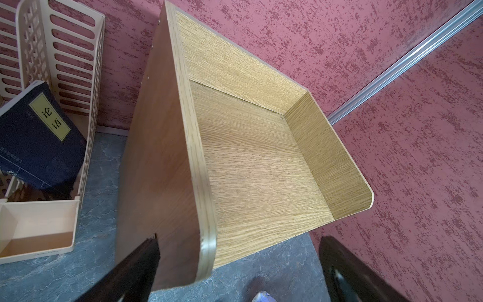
The dark blue book at (x=39, y=136) sits 402 mm from the gripper's fingertips.
